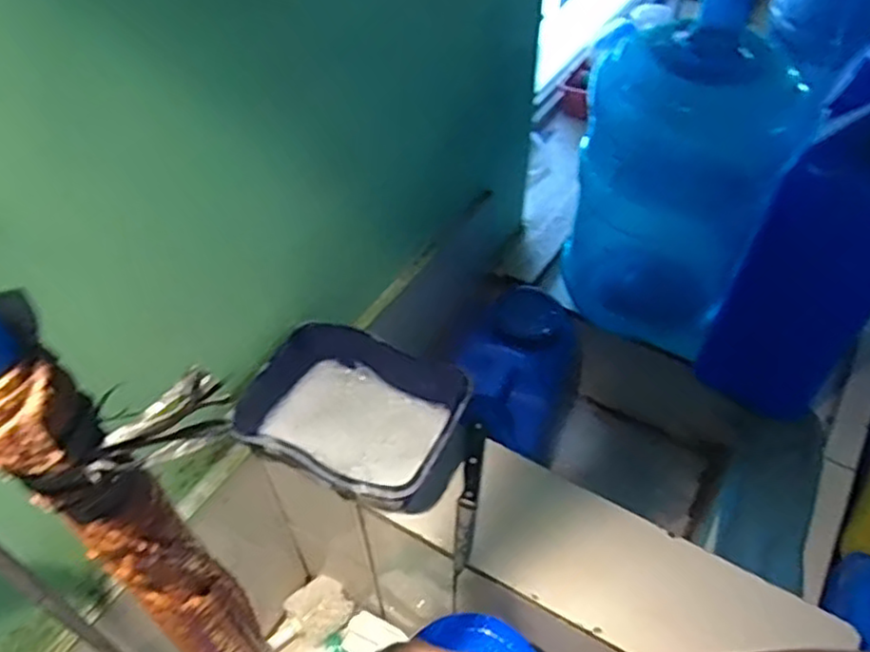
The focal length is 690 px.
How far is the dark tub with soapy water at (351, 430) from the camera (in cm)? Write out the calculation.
Edges: (255, 375), (464, 460)
Actual size ≈ 22.8 cm
Apparent size = √((464 − 255)² + (460 − 375)²) = 226 px
Distance from the camera = focal length × actual size ÷ apparent size = 690 × 22.8 ÷ 226 = 69.6 cm
